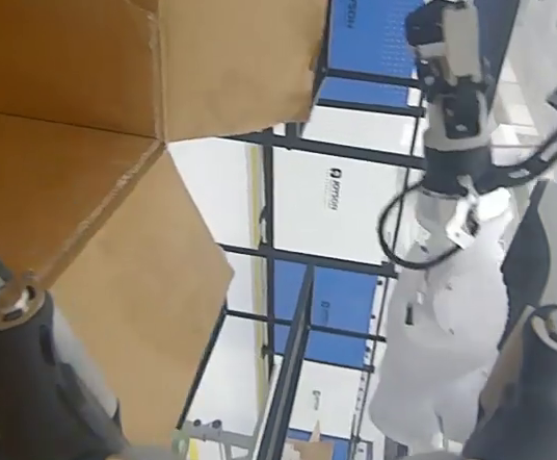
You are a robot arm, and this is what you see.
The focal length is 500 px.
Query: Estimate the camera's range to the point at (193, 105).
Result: roughly 13 inches
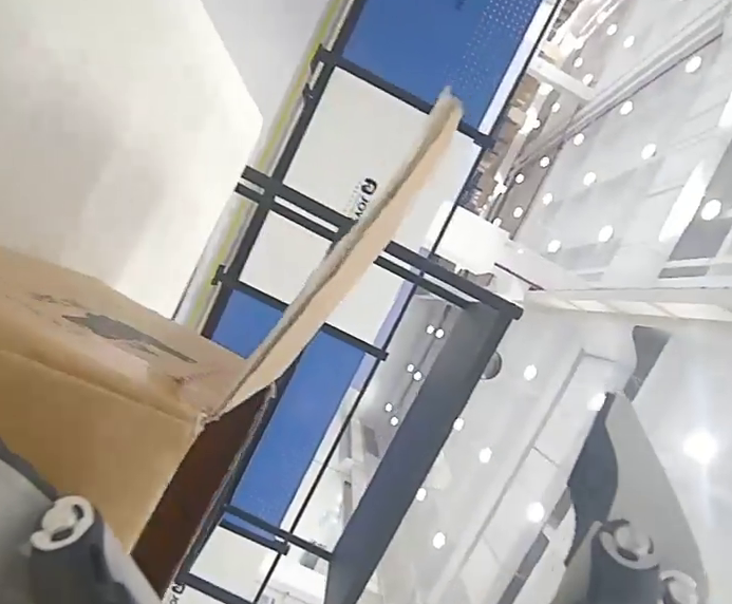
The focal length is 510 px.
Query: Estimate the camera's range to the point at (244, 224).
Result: roughly 125 inches
